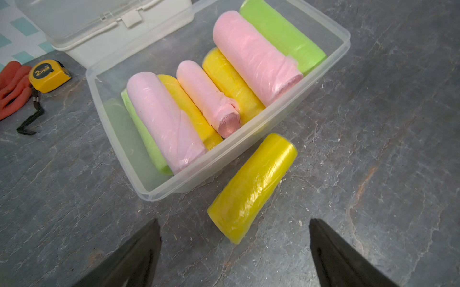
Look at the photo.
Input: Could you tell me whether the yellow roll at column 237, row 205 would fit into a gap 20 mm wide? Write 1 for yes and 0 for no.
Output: 0
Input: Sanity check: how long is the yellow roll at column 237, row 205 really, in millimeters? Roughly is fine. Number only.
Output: 125
